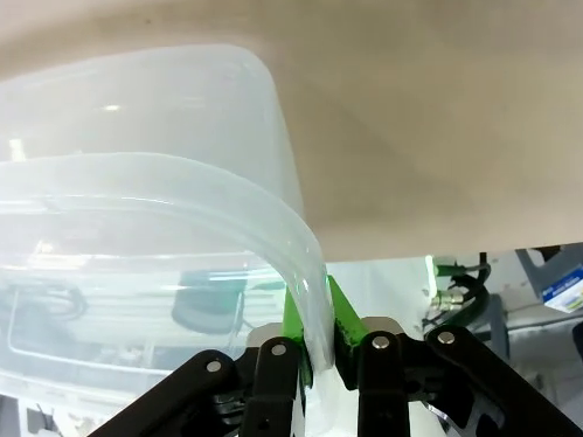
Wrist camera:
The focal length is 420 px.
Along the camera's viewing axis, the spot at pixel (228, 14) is 150 millimeters out.
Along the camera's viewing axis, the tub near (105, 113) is 175 millimeters out.
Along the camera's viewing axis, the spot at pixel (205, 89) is 169 millimeters out.
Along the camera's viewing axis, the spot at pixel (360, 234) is 252 millimeters out.
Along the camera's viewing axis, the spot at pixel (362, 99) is 178 millimeters out.
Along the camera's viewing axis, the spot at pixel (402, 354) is 107 millimeters out.
